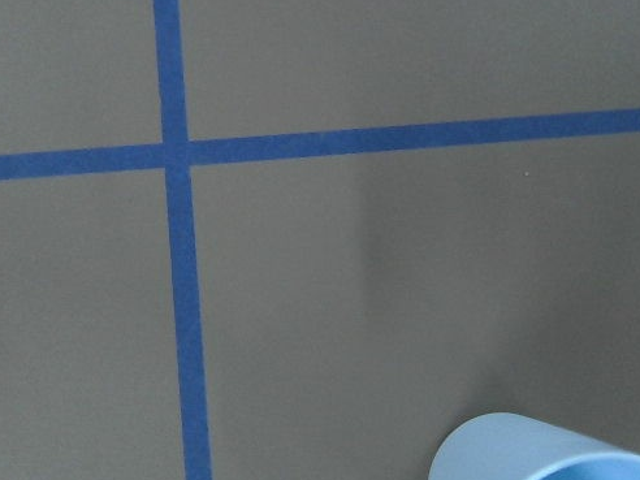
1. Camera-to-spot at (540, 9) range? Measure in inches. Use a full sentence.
The distance from the camera to the spot at (540, 9) is 10 inches.
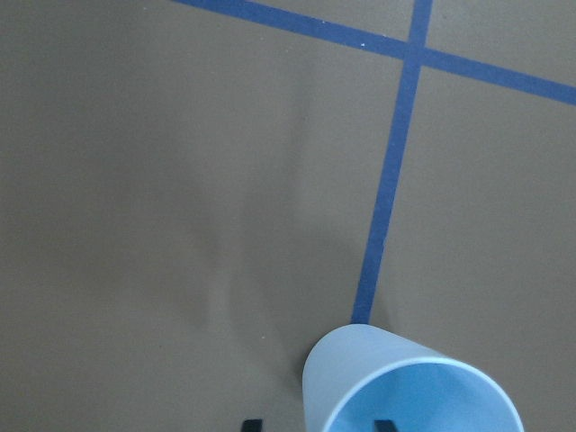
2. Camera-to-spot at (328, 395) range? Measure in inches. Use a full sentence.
The distance from the camera to the spot at (328, 395) is 7 inches.
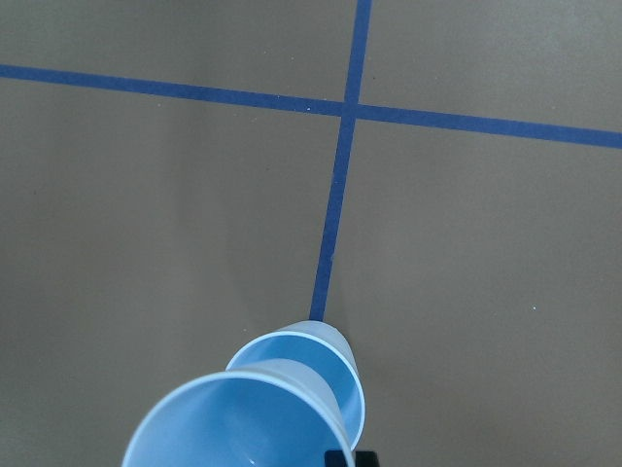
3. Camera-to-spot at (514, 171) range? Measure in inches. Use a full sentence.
The distance from the camera to the spot at (514, 171) is 12 inches.
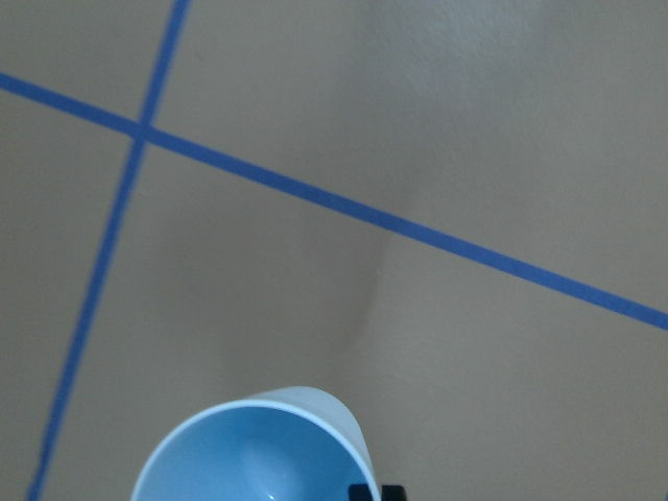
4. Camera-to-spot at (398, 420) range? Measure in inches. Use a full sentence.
The distance from the camera to the spot at (398, 420) is 13 inches.
